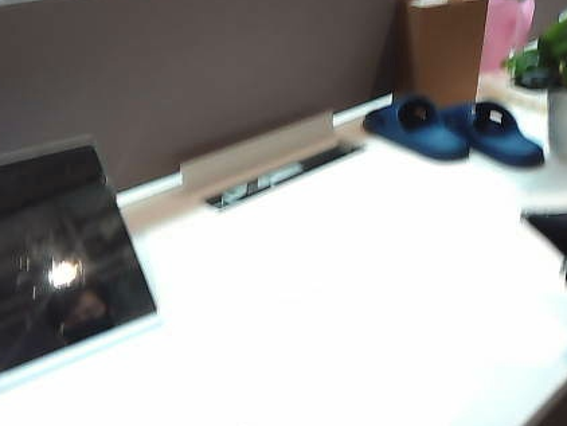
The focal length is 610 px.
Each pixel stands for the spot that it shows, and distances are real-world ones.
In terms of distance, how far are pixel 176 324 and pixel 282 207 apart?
311mm

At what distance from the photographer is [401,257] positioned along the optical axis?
82.1cm

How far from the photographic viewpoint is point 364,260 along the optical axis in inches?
32.16

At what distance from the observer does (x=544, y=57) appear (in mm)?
1003

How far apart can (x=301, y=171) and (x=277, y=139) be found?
0.084m

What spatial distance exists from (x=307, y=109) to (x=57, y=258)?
2.127 ft

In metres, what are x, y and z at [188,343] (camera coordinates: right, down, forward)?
(-0.106, 0.146, 0.680)

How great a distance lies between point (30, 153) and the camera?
69.1 cm

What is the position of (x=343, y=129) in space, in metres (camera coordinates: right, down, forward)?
(0.121, -0.168, 1.227)

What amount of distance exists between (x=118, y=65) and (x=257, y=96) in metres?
0.282

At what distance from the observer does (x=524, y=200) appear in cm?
94.9

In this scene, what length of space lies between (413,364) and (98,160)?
0.427m

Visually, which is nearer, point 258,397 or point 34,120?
point 258,397

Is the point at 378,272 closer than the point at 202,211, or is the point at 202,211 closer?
the point at 378,272

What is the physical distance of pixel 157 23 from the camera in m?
0.897

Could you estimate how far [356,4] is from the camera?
116.8 centimetres

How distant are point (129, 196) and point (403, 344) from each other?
53.6cm

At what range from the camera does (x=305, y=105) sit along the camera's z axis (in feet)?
3.898

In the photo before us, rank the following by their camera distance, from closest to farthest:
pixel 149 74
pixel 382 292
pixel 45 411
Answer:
pixel 45 411, pixel 382 292, pixel 149 74

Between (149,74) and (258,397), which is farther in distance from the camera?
(149,74)

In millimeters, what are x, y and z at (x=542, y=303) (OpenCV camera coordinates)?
(309, 108, 725)

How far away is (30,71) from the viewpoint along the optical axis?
80.0cm

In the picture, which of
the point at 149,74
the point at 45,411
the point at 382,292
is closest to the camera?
the point at 45,411
